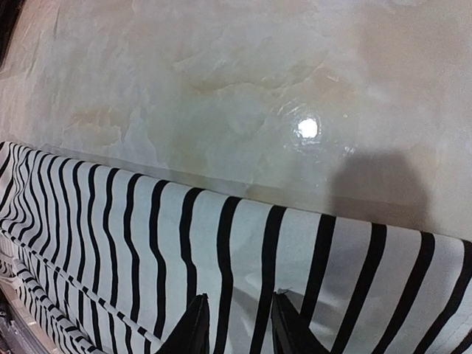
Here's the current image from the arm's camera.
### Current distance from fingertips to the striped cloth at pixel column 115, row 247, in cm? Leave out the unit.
8.4

